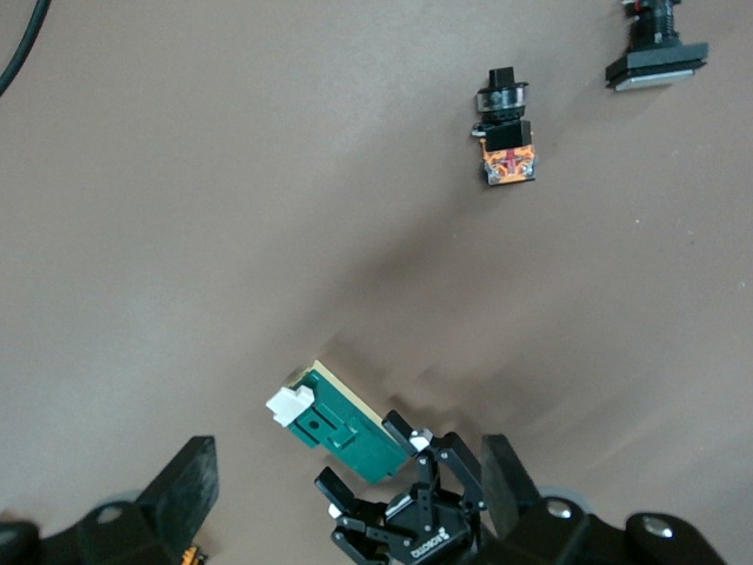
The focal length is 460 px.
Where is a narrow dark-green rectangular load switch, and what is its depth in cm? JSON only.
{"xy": [322, 412], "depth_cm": 37.3}
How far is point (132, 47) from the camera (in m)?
0.335
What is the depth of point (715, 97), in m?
0.321
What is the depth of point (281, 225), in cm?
37.1
